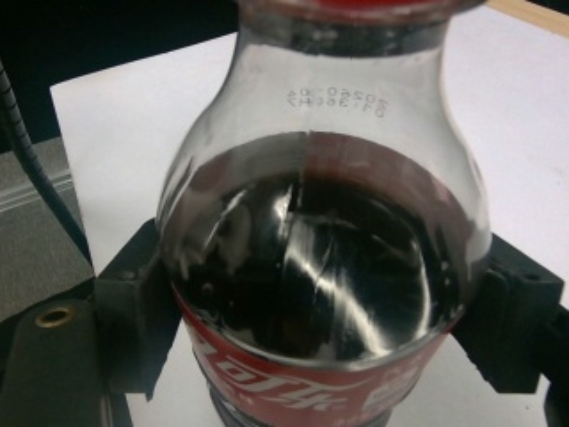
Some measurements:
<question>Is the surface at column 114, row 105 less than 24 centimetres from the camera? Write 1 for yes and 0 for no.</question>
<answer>0</answer>
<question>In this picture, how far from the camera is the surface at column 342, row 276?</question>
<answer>6.1 centimetres.</answer>
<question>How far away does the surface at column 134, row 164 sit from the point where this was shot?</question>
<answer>30.3 centimetres.</answer>
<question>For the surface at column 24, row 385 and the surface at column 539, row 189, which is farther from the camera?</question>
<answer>The surface at column 539, row 189.</answer>
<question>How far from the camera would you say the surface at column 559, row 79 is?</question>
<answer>36.2 centimetres.</answer>
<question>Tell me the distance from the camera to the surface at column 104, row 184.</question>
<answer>29.1 centimetres.</answer>
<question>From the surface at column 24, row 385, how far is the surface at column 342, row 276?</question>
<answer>4.7 centimetres.</answer>
